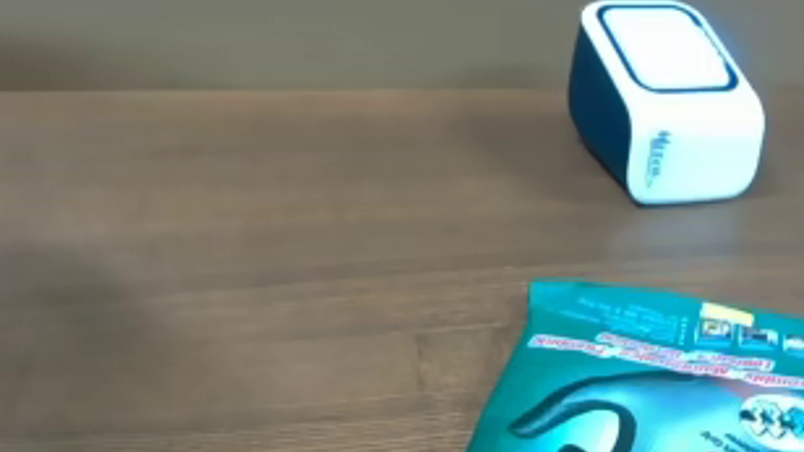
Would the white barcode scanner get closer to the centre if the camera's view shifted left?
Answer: no
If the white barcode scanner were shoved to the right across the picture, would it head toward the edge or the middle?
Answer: the edge
